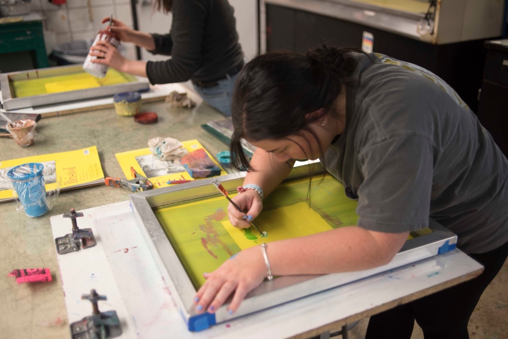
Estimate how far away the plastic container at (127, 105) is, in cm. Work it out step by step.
Edges: (113, 103), (141, 103)
Physical span: about 12.7 cm
Span in pixels = 141 - 113 = 28 px
Focal length: about 440 px
Distance = focal length * physical span / span in pixels = 440 * 12.7 / 28 = 199.6 cm
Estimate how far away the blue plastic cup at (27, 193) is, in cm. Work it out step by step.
Edges: (24, 163), (30, 216)
Physical span: about 15.4 cm
Span in pixels = sqrt((30 - 24)^2 + (216 - 163)^2) = 53 px
Distance = focal length * physical span / span in pixels = 440 * 15.4 / 53 = 127.8 cm
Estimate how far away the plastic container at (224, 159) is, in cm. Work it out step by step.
Edges: (224, 150), (224, 167)
Physical span: about 6.0 cm
Span in pixels = 167 - 150 = 17 px
Distance = focal length * physical span / span in pixels = 440 * 6.0 / 17 = 155.3 cm
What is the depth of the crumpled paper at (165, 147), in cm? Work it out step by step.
Edges: (149, 150), (186, 150)
Physical span: about 13.7 cm
Span in pixels = 186 - 149 = 37 px
Distance = focal length * physical span / span in pixels = 440 * 13.7 / 37 = 162.9 cm
